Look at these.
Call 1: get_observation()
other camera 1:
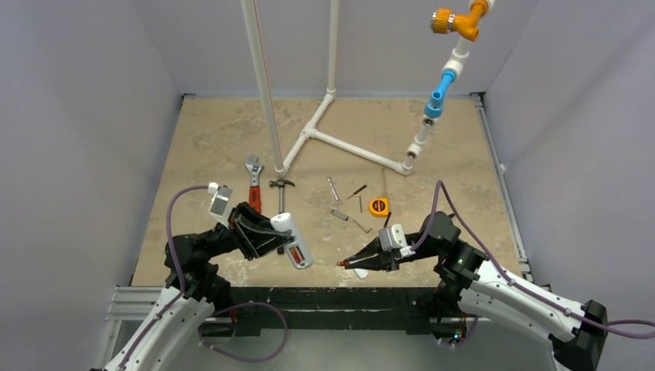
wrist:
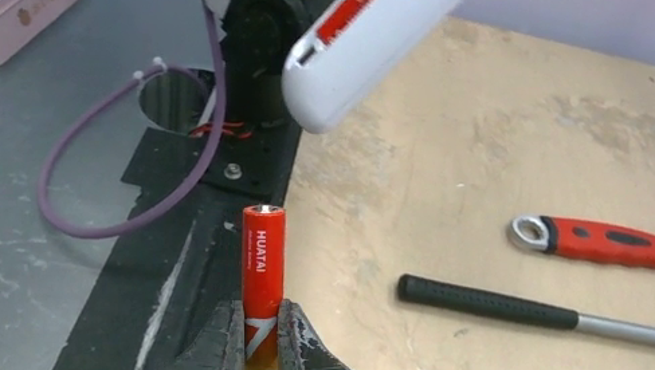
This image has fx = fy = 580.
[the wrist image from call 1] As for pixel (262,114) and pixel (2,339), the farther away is pixel (262,114).
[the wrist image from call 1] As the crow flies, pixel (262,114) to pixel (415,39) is 31.8 centimetres.
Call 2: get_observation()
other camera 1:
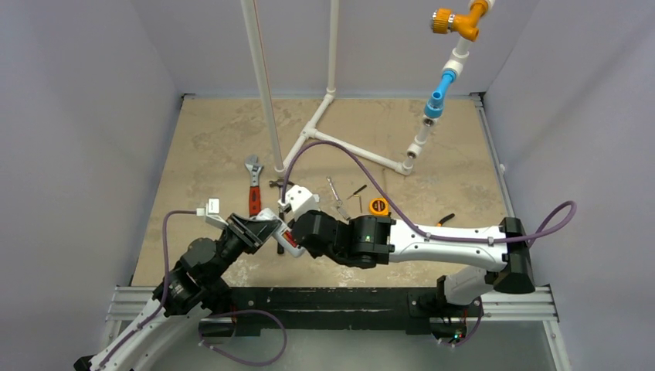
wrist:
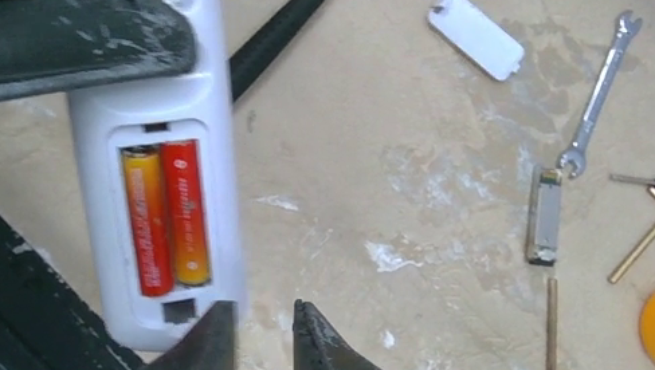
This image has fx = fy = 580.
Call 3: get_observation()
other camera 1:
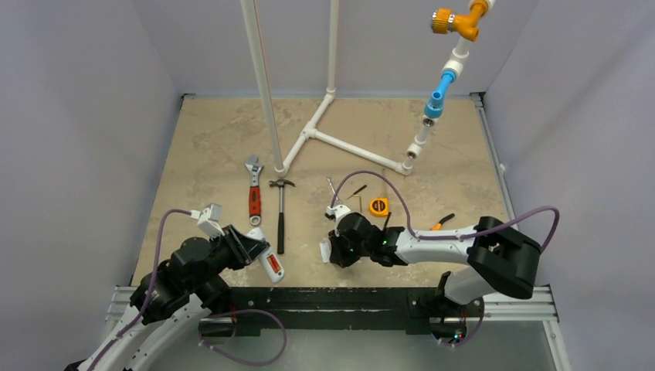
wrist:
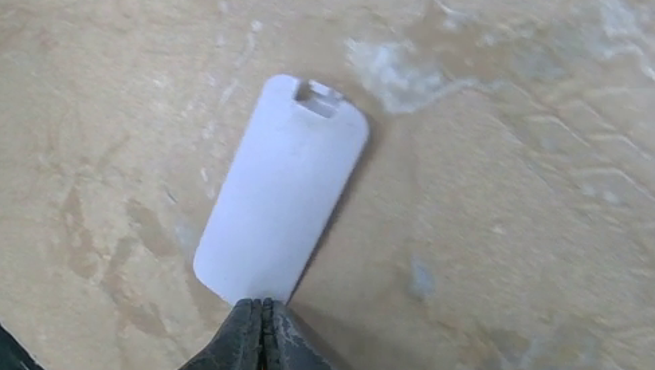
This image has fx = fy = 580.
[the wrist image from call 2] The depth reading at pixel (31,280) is 31.5 centimetres.
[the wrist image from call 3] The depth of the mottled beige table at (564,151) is 12.6 centimetres.
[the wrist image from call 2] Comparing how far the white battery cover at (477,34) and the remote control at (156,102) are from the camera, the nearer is the remote control.
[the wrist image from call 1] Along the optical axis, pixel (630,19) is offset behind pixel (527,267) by 26.2 centimetres.
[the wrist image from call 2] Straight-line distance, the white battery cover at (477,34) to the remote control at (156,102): 25.8 centimetres.
